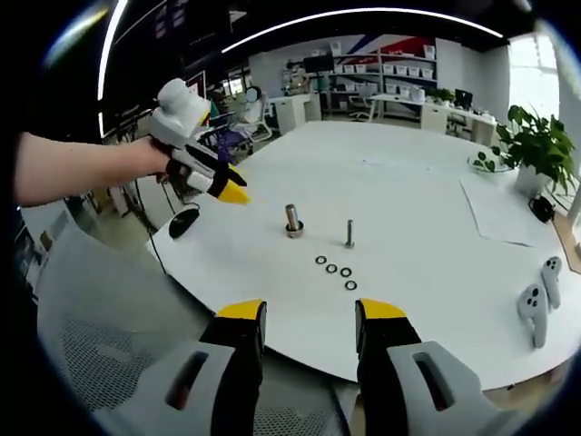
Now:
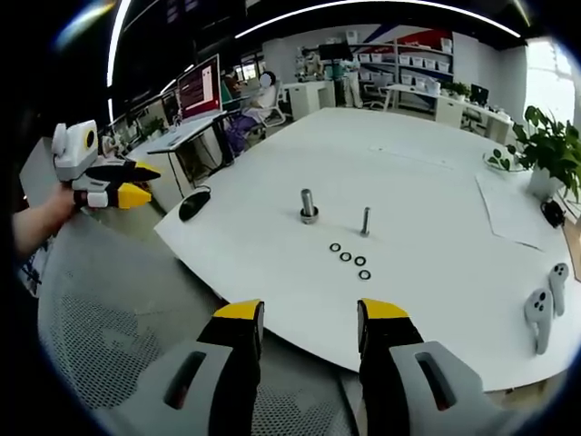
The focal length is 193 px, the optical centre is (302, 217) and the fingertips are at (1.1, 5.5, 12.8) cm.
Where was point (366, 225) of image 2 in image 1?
[350, 237]
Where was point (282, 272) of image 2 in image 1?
[271, 286]
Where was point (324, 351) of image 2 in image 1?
[318, 362]
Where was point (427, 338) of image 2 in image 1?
[424, 338]
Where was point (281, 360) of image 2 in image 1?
[276, 373]
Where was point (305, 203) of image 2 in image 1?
[290, 218]
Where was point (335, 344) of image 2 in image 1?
[329, 355]
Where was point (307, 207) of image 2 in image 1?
[292, 222]
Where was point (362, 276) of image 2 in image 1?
[348, 287]
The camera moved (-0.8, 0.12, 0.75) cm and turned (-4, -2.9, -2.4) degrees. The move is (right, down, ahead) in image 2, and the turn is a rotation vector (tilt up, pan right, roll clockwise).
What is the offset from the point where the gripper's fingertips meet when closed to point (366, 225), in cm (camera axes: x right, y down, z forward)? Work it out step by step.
Same point in image 1: (350, 237)
Lens distortion: small
Corrected for the turn = (350, 237) rotated by (4, 2.9, 2.4) degrees = (360, 226)
Parallax in x = 360 - 366 = -6 px, too small to triangulate
Estimated depth ≈ 31.1 cm
Right of the camera ≈ 10.6 cm
Down from the camera ≈ 1.4 cm
Offset = (right, down, depth) - fingertips = (10.6, 1.4, 31.1) - (1.1, 5.5, 12.8) = (9.5, -4.1, 18.3) cm
Between the fingers? no
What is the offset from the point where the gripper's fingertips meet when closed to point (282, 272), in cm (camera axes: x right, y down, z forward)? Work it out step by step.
Same point in image 1: (271, 286)
Lens distortion: small
Corrected for the turn = (271, 286) rotated by (4, 2.9, 2.4) degrees = (279, 270)
Parallax in x = 279 - 282 = -3 px, too small to triangulate
Estimated depth ≈ 30.1 cm
Right of the camera ≈ -3.3 cm
Down from the camera ≈ 8.8 cm
Offset = (right, down, depth) - fingertips = (-3.3, 8.8, 30.1) - (1.1, 5.5, 12.8) = (-4.4, 3.3, 17.3) cm
Between the fingers? no
